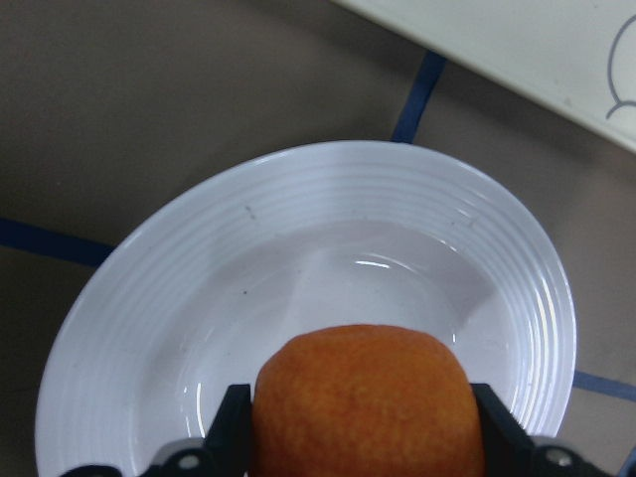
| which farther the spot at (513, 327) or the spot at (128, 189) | The spot at (513, 327). |
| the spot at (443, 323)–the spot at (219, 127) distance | 0.134 meters. |
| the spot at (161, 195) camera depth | 0.174 meters. |
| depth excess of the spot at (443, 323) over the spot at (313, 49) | 0.042 meters. |
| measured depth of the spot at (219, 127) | 0.173 meters. |
